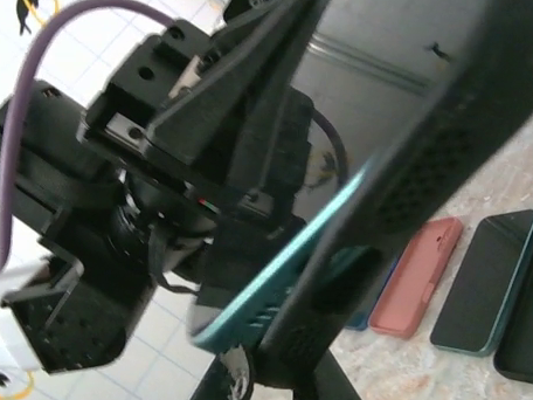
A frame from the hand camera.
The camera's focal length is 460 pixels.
From the wrist camera's view, if the gripper slides left, is it moving away from or toward the teal phone? Answer: Away from.
To put the teal phone at the image centre by turning the camera, should the camera turn right or left? Answer: Right.
